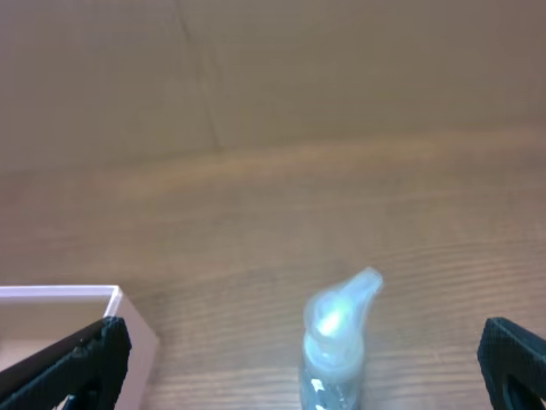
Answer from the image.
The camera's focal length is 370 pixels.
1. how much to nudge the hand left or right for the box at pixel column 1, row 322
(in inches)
For the box at pixel column 1, row 322: 12.0 in left.
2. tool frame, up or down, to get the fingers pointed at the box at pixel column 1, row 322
Shift down.
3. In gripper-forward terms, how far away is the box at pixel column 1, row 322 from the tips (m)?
0.214 m along the approach axis.
